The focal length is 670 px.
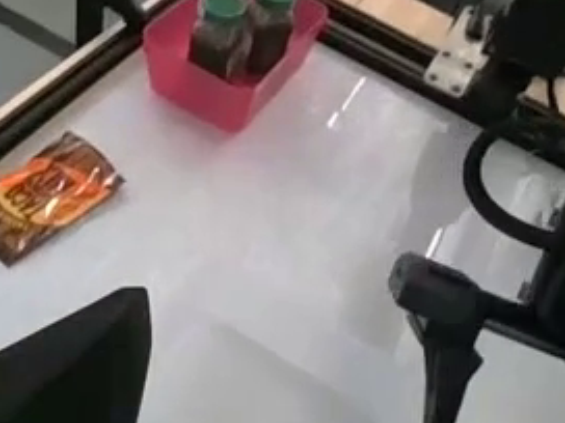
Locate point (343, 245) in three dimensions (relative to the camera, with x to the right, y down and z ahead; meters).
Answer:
(0.058, 0.032, 0.631)

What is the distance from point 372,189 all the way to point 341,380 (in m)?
0.216

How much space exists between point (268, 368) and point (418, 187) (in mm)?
267

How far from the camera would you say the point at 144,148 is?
2.142 feet

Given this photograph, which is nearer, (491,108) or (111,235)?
(111,235)

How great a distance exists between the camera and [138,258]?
0.577 meters

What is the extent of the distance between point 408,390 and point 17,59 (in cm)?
167.1

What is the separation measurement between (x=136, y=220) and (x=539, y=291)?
382 millimetres

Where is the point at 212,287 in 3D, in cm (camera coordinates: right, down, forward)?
(-5.8, 6.4, 57.4)

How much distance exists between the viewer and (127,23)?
72.8 centimetres

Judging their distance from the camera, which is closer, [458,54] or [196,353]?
[196,353]

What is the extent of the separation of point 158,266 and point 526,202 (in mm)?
401

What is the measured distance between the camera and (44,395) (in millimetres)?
74

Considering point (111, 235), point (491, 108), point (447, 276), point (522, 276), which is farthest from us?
point (491, 108)

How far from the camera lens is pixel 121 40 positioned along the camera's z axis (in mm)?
723

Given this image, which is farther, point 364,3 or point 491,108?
point 364,3

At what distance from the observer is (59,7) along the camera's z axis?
2.060m

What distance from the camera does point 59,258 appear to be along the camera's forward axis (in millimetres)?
561

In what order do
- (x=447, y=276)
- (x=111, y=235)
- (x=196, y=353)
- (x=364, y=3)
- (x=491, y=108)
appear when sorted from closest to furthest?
(x=447, y=276)
(x=196, y=353)
(x=111, y=235)
(x=491, y=108)
(x=364, y=3)

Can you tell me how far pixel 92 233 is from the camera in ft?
1.914

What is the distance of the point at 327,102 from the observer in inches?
29.51

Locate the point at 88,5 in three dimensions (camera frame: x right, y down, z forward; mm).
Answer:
(-213, -228, 749)

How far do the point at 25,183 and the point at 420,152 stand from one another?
400 millimetres
